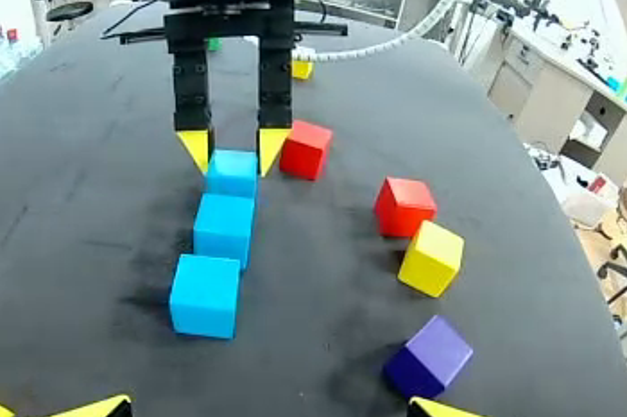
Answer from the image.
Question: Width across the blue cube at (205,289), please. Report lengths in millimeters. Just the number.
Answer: 31

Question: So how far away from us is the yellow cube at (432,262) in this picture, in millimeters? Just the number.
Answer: 207

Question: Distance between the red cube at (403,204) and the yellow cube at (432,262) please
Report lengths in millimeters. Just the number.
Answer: 45

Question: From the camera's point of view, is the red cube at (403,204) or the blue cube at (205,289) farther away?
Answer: red cube

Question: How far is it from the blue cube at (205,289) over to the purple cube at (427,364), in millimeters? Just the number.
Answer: 111

